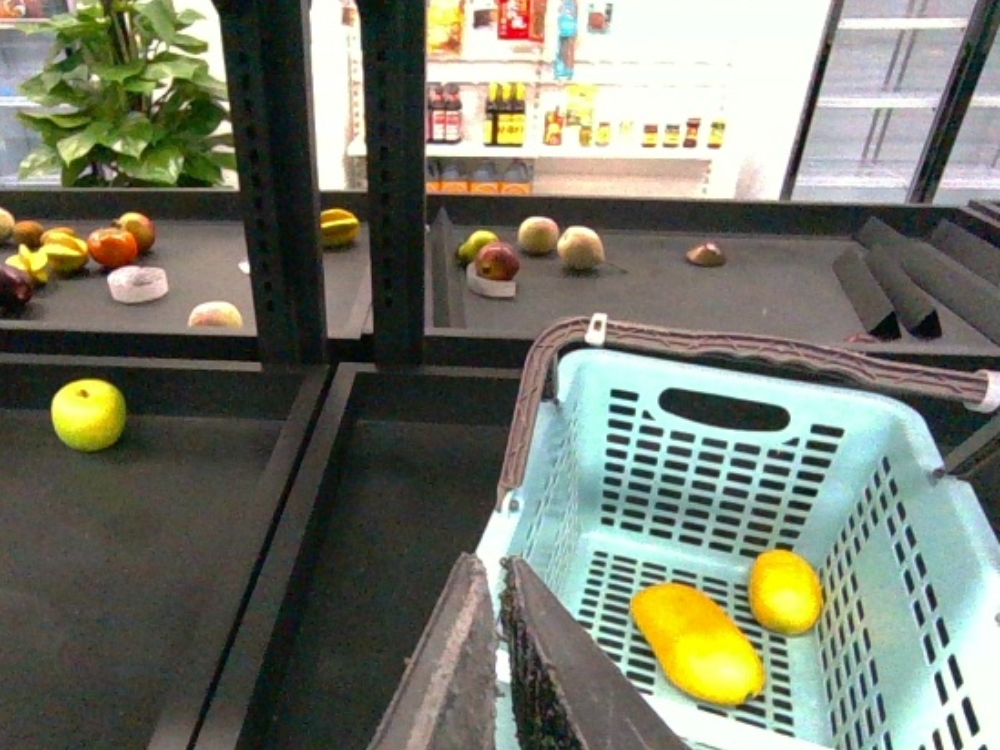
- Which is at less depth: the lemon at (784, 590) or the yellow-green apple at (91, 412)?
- the lemon
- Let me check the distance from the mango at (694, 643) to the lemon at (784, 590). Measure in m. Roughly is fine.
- 0.12 m
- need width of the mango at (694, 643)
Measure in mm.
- 65 mm
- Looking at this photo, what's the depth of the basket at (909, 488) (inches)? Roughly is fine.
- 20 in
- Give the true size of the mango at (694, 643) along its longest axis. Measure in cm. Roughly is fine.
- 11 cm
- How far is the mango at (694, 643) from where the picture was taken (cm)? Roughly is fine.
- 54 cm
